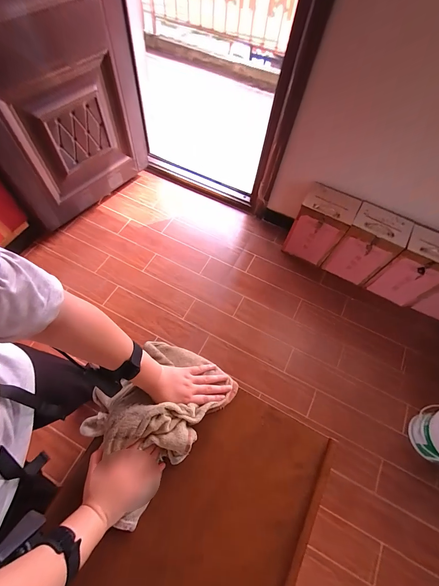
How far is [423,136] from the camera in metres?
1.444

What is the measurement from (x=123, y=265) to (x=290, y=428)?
1.305 metres

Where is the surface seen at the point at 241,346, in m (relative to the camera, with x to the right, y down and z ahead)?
(0.109, 0.285, 1.292)

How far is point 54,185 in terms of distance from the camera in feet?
4.508

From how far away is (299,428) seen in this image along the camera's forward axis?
465mm

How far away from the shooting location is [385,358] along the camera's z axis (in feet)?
4.408

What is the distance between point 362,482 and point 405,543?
0.246m

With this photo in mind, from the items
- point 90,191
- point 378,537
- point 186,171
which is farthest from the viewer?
point 186,171

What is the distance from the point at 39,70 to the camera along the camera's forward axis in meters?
1.011

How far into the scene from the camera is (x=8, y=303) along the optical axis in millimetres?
244

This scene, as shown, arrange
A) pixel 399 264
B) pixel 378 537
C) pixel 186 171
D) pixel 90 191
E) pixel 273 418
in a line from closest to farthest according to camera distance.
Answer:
pixel 273 418
pixel 378 537
pixel 399 264
pixel 90 191
pixel 186 171

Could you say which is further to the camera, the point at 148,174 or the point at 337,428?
the point at 148,174

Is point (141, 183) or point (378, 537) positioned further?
point (141, 183)

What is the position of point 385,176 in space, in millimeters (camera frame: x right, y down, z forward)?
(1039, -717, 1719)

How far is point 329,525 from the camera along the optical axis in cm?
96.7

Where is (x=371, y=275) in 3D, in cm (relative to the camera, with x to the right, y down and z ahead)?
(81.5, -8.0, 141.1)

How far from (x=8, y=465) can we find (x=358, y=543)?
1301 mm

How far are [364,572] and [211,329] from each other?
1154 millimetres

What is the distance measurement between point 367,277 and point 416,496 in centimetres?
102.6

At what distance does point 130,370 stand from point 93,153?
1.495 meters

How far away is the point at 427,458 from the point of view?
110.0 cm

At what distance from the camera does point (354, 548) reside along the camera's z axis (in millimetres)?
940

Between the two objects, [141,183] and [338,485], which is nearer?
[338,485]
